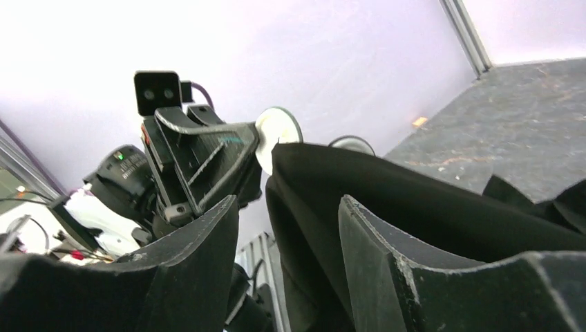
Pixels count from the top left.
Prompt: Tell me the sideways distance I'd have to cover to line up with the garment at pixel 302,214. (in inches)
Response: right: 0.3 in

